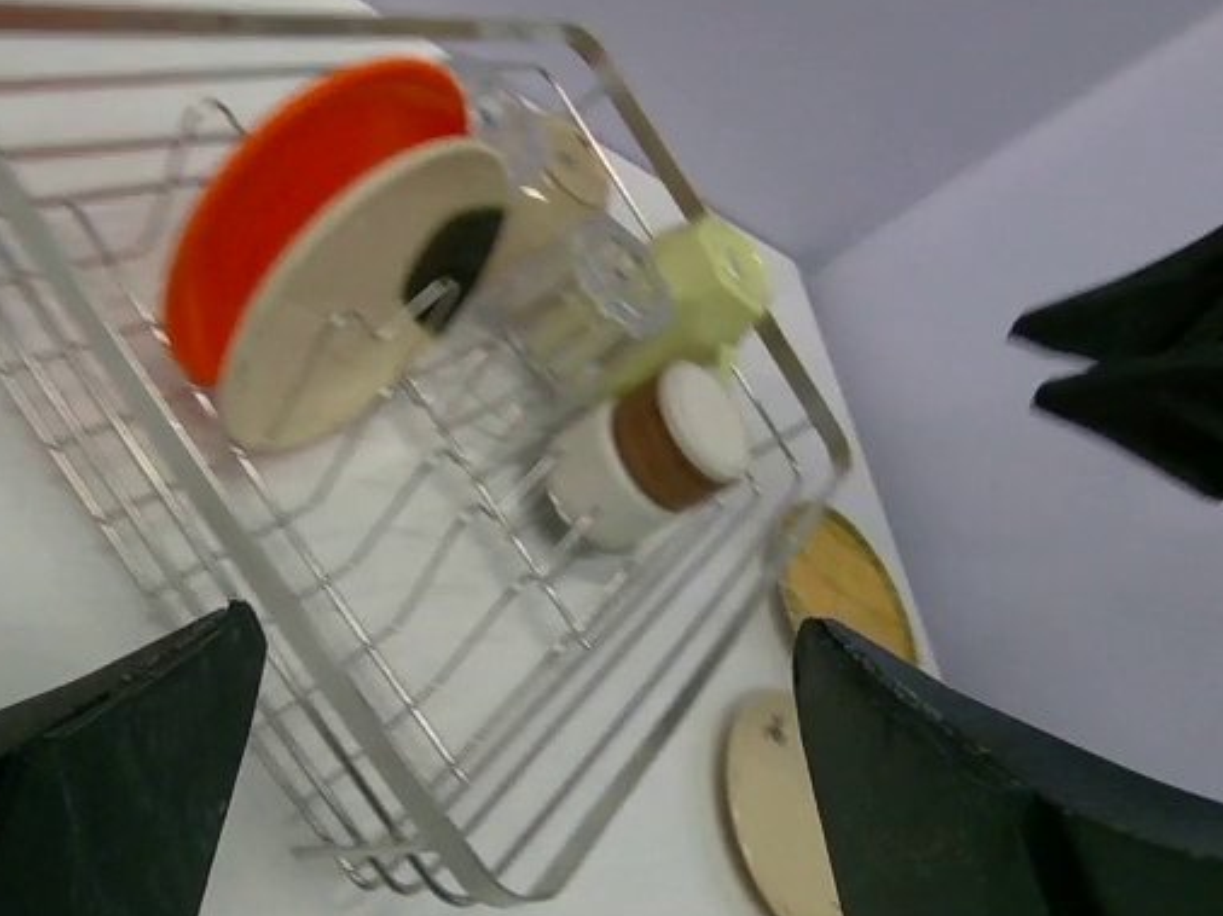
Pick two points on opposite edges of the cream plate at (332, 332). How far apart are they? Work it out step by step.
True span ≈ 14.5 cm
Edge pixels: (233, 436), (489, 149)
Span in pixels = √((489 − 233)² + (436 − 149)²) = 385 px
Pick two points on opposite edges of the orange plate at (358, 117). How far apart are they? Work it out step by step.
True span ≈ 13.0 cm
Edge pixels: (164, 325), (429, 63)
Span in pixels = √((429 − 164)² + (325 − 63)²) = 373 px
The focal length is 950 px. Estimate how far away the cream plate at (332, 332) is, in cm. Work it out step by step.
Depth = focal length × true span / span in pixels = 950 × 14.5 / 385 = 35.8 cm
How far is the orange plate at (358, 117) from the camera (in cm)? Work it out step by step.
Depth = focal length × true span / span in pixels = 950 × 13.0 / 373 = 33.1 cm
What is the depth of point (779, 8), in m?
0.672
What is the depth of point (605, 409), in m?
0.479
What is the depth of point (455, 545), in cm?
46.4
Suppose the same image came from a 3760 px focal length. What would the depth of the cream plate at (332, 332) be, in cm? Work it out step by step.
Depth = focal length × true span / span in pixels = 3760 × 14.5 / 385 = 141.6 cm
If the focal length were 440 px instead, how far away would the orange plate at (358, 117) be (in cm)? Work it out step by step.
Depth = focal length × true span / span in pixels = 440 × 13.0 / 373 = 15.3 cm
